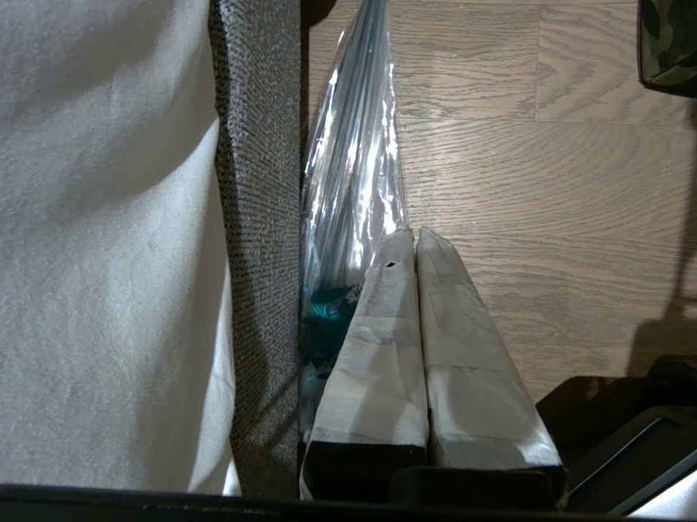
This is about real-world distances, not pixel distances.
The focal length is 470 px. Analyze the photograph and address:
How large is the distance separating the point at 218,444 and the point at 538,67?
0.520m

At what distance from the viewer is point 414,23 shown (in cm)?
53.9

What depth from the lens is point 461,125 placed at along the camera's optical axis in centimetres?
54.3

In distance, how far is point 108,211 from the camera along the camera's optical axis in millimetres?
143

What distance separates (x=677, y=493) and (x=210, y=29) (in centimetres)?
39.9

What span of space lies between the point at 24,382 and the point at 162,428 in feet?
0.183

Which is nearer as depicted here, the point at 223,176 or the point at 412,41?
the point at 223,176

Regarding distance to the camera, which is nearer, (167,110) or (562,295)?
(167,110)

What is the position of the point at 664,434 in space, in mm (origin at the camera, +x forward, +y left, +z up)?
(337, -237, -130)

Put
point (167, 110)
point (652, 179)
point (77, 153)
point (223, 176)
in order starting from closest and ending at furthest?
1. point (77, 153)
2. point (167, 110)
3. point (223, 176)
4. point (652, 179)

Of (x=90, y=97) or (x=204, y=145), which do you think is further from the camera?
(x=204, y=145)

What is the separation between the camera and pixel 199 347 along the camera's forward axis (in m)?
0.191

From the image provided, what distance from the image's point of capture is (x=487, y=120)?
1.770 ft

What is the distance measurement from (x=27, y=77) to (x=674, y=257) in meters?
0.621

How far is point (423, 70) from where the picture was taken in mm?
543

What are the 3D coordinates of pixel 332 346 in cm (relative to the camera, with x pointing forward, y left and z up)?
(47.7, 1.5, -8.6)

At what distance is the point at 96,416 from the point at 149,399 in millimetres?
22

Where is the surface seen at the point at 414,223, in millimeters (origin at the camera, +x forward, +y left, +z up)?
(554, -78, 44)

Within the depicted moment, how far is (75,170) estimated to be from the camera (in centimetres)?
12.7

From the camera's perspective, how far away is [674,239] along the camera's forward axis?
53.0 cm

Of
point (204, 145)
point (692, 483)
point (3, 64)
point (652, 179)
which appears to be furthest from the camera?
point (652, 179)

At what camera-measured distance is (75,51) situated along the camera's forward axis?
0.400ft

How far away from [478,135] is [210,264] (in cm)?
42.0
